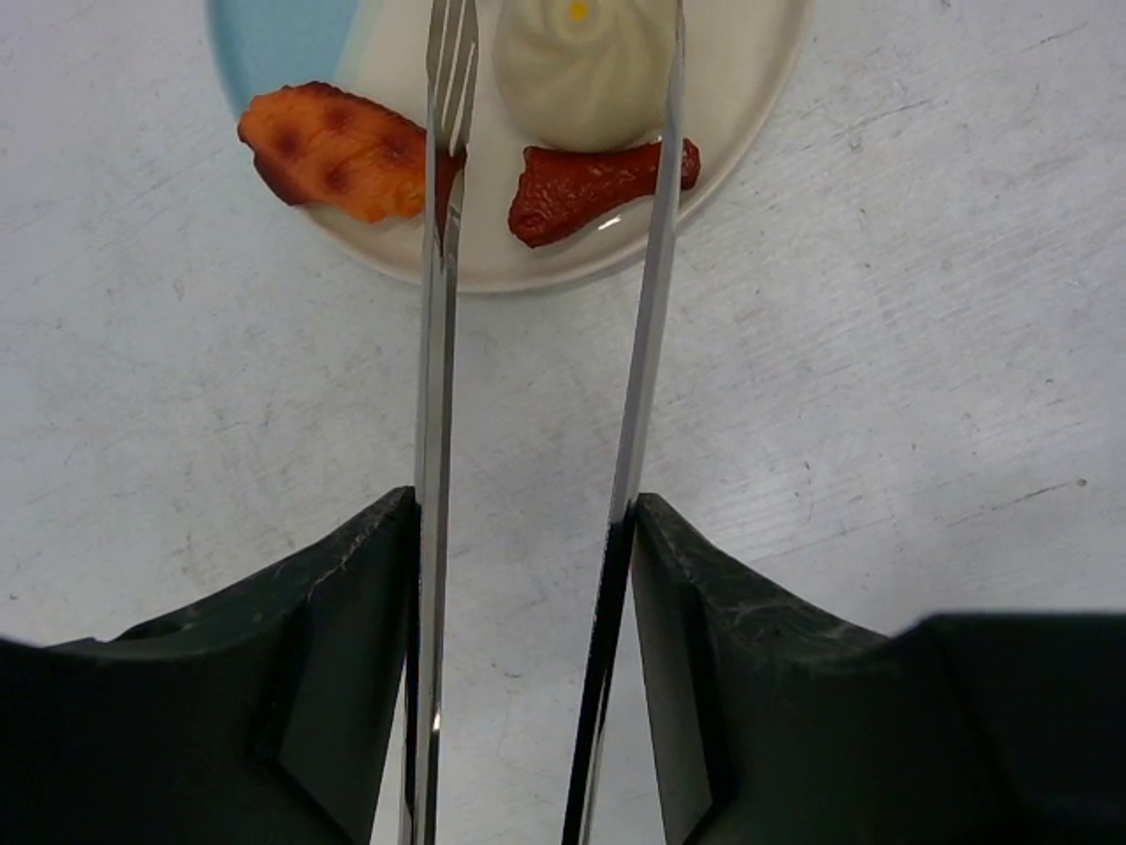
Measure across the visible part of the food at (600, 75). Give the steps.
Physical size ~ 5.4 cm
Endpoints: (497, 75), (667, 75)
Size in pixels = 667 - 497 = 170 px
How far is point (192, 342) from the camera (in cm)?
28.0
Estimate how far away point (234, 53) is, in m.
0.250
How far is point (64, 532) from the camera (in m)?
0.306
